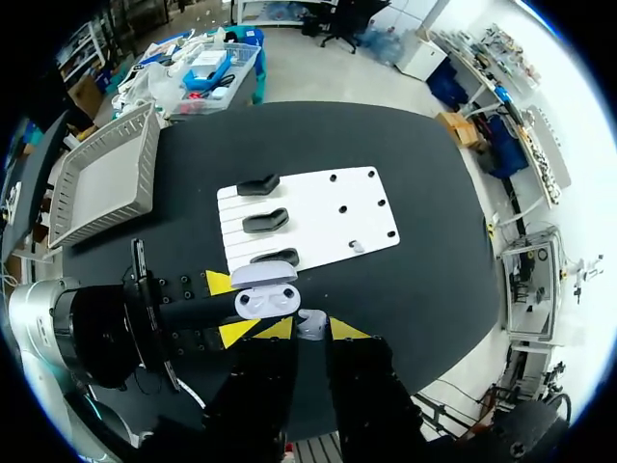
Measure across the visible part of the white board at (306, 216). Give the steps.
True size: about 16.0 cm
Edges: (299, 175), (316, 267)
Size in pixels = sqrt((316 - 299)^2 + (267 - 175)^2) = 94 px
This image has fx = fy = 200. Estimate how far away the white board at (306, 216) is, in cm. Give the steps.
Distance = focal length * true size / size in pixels = 200 * 16.0 / 94 = 34.0 cm
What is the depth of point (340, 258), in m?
0.330
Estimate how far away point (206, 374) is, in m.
0.256
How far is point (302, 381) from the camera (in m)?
0.287
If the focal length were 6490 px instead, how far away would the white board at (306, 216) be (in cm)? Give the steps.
Distance = focal length * true size / size in pixels = 6490 * 16.0 / 94 = 1104.7 cm
